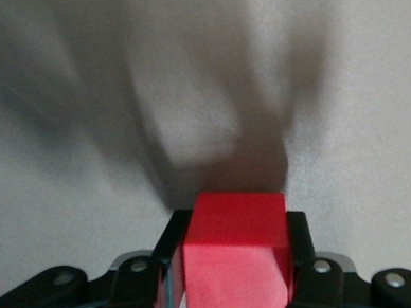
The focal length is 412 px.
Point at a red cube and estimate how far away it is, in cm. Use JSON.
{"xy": [236, 258], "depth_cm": 12.9}
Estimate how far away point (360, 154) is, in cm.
17.2
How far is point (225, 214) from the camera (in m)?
0.14
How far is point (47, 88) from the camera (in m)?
0.14
